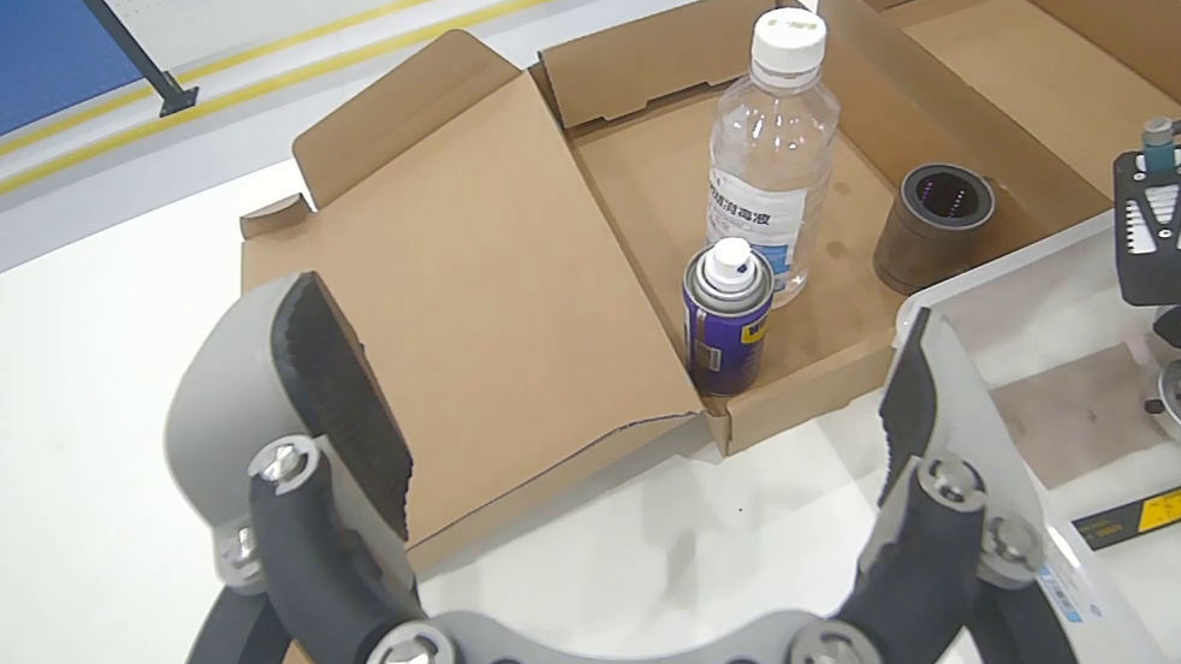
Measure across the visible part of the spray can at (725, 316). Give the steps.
Actual size ≈ 3.9 cm
Endpoints: (686, 316), (766, 316)
Size in the image = 766 - 686 = 80 px
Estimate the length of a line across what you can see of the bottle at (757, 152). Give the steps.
Actual size ≈ 5.9 cm
Endpoints: (710, 146), (832, 164)
Size in the image = sqrt((832 - 710)^2 + (164 - 146)^2) = 123 px
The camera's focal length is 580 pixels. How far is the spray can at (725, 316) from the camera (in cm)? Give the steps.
Distance = focal length * actual size / size in the image = 580 * 3.9 / 80 = 28.3 cm
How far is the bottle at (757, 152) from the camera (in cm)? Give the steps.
Distance = focal length * actual size / size in the image = 580 * 5.9 / 123 = 27.8 cm
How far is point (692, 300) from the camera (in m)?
0.274
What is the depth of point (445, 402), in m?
0.325
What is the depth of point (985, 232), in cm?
31.8
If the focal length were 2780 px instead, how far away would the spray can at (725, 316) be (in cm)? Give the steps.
Distance = focal length * actual size / size in the image = 2780 * 3.9 / 80 = 135.5 cm
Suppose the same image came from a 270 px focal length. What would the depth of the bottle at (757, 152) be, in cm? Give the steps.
Distance = focal length * actual size / size in the image = 270 * 5.9 / 123 = 13.0 cm
